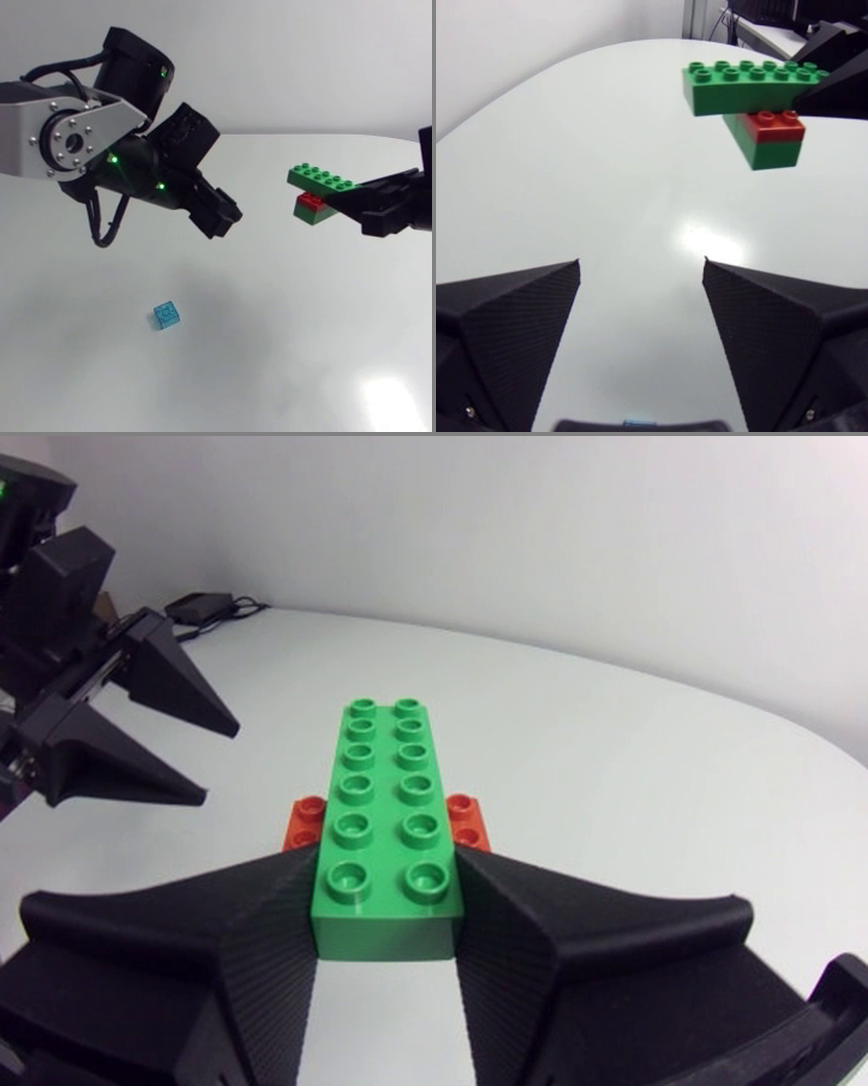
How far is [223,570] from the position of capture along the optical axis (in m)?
0.987

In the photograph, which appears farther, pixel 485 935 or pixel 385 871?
pixel 385 871

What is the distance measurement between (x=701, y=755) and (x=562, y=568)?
340 mm

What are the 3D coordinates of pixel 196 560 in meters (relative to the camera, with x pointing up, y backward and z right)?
(0.605, -1.026, -0.712)

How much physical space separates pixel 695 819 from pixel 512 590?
0.454 meters

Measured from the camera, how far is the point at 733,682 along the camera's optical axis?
0.527m

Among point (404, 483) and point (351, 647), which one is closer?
point (404, 483)

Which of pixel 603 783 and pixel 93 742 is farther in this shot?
pixel 603 783

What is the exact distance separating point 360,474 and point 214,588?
0.688 m

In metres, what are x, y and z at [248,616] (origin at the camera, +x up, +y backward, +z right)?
(0.365, -0.950, -0.467)

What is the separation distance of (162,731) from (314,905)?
25.44 inches

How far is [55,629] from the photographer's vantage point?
0.128 metres

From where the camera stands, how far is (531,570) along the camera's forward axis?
23.71 inches

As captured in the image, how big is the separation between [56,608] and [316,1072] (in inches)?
12.52

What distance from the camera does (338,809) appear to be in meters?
0.112

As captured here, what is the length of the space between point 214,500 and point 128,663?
96.6 cm

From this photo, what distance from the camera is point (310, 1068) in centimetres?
23.1

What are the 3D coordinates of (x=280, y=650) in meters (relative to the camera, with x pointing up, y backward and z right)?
(0.215, -0.760, -0.294)

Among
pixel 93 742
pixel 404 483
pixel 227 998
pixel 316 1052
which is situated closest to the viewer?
pixel 227 998

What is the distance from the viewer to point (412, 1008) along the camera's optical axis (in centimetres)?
26.8

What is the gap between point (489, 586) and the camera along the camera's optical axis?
662 mm

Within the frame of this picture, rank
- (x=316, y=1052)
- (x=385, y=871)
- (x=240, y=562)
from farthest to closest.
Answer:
(x=240, y=562)
(x=316, y=1052)
(x=385, y=871)

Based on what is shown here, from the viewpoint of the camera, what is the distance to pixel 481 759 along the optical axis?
47.2 cm
